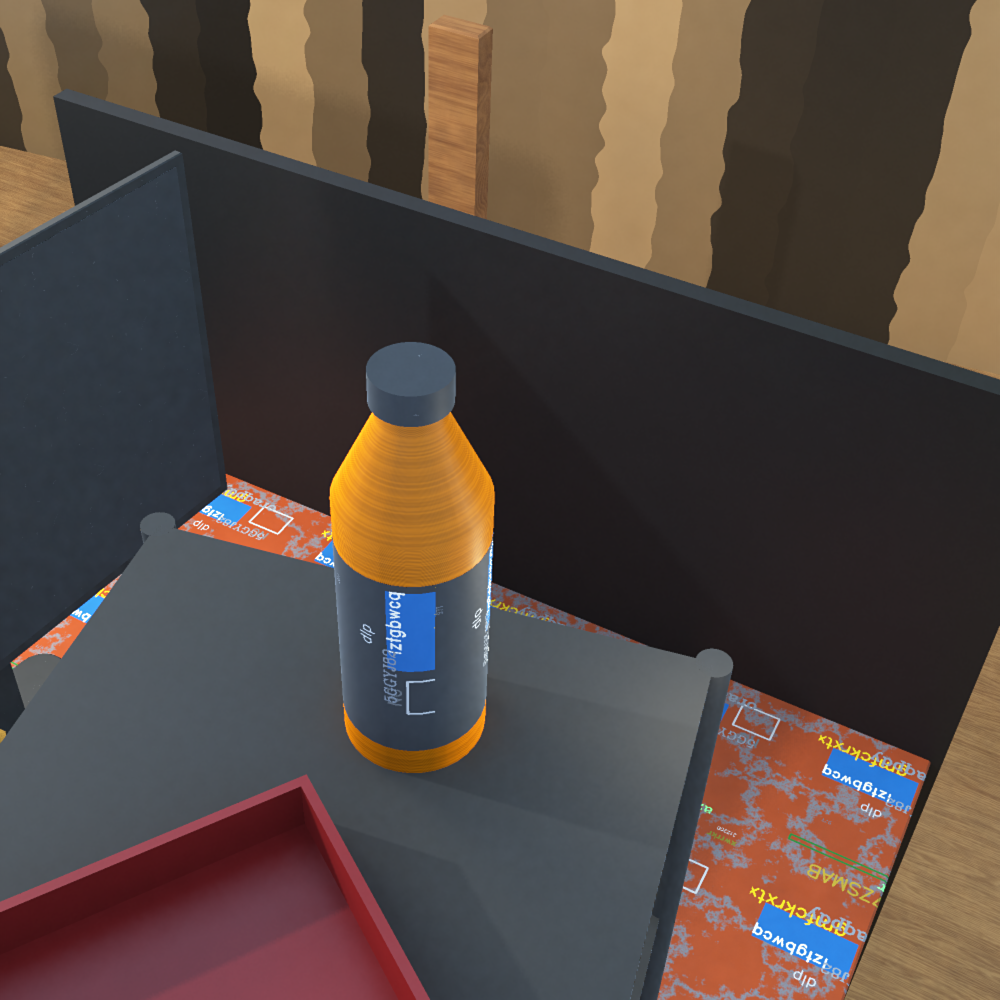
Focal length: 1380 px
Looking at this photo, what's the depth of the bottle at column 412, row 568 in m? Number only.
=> 0.484
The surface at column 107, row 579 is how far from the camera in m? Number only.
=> 1.297
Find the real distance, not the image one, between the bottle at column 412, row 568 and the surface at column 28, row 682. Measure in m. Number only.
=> 0.989
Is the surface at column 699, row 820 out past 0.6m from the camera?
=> Yes
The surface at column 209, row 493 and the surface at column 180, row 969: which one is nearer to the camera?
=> surface at column 180, row 969
